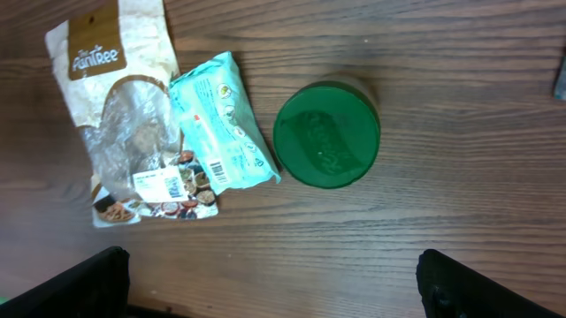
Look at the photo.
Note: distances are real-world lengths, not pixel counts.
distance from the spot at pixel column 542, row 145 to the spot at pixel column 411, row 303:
18.8 centimeters
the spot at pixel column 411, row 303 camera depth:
29.2 centimeters
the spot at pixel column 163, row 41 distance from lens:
26.3 centimeters
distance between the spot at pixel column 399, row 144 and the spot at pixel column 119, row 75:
26.5 centimeters
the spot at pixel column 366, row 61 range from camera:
22.8 centimeters
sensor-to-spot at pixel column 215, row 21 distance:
25.3 centimeters
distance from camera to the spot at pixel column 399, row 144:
24.3 centimeters
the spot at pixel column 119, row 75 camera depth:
27.3 centimeters
